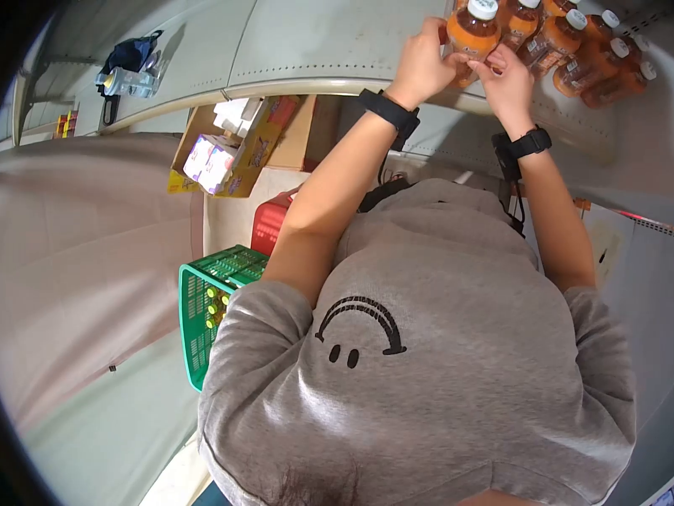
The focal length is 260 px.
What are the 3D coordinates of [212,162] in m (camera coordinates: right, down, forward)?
(-0.375, -0.261, 0.667)

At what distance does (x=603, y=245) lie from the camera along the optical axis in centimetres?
50.0

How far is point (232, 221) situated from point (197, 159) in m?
0.913

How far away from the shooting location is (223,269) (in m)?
0.776

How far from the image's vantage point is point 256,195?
59.28 inches

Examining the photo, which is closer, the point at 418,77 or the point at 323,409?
the point at 323,409

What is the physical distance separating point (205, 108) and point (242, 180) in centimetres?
30.4

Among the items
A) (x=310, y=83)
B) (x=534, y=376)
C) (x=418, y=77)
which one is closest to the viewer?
(x=534, y=376)

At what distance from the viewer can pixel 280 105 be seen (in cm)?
68.4

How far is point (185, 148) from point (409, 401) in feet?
3.061

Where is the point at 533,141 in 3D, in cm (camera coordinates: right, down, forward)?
(21.7, -12.9, 20.9)

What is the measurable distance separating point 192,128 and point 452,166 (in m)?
1.067

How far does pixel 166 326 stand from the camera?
120.2 cm

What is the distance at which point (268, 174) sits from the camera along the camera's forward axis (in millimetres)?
1379

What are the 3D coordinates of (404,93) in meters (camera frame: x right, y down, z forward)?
(0.067, -0.171, 0.232)

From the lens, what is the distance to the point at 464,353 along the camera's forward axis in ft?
0.440

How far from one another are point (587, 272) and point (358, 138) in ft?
1.012

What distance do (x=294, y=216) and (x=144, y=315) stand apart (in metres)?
1.461

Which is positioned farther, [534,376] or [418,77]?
[418,77]

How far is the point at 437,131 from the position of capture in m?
0.899

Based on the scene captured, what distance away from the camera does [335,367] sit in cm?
14.1

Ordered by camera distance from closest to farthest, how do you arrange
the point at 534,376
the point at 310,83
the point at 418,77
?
the point at 534,376 → the point at 418,77 → the point at 310,83
